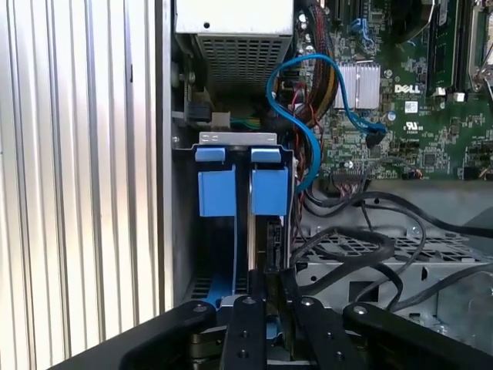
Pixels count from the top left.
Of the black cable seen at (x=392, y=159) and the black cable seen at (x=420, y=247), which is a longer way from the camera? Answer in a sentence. The black cable seen at (x=392, y=159) is the farther one.
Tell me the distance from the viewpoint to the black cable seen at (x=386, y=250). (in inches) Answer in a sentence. The black cable seen at (x=386, y=250) sits about 10.3 inches away.
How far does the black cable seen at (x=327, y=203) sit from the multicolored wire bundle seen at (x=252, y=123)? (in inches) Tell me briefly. Close to 4.7 inches.
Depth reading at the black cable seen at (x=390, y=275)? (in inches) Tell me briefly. About 9.1 inches.
